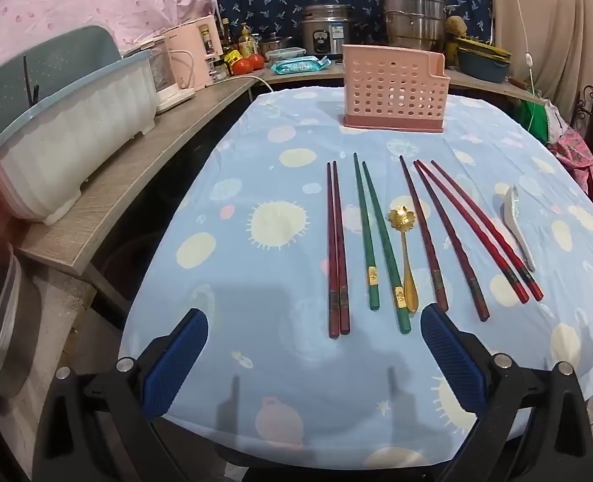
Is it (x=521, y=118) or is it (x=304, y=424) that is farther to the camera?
(x=521, y=118)

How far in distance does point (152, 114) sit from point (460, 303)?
0.62 m

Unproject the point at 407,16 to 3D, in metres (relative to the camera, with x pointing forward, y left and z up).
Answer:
(0.632, -0.397, 0.831)

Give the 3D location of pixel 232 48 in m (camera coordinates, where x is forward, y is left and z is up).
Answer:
(0.934, 0.309, 0.876)

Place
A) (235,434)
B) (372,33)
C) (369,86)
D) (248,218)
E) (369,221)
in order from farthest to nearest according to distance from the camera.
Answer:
(372,33), (369,86), (248,218), (369,221), (235,434)

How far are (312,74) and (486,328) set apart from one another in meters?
0.83

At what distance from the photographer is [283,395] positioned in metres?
0.16

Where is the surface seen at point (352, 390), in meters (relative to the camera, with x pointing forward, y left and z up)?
(0.157, -0.037, -0.104)

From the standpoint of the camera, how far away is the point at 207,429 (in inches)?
5.78

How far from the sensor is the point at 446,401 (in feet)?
0.44

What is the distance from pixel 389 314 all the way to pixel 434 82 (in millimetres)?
381

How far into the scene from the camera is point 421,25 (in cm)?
64.6

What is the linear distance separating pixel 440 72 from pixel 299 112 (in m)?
0.29

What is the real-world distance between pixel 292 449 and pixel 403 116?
0.47 metres

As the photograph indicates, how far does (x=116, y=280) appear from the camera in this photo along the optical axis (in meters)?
0.50

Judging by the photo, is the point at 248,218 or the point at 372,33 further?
the point at 372,33

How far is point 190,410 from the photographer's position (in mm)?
157

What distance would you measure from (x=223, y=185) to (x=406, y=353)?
299 mm

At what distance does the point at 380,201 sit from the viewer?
283 mm

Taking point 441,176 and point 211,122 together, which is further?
point 211,122

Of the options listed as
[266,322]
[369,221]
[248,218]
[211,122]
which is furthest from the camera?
[211,122]

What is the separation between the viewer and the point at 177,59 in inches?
23.62

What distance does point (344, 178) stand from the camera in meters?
0.32
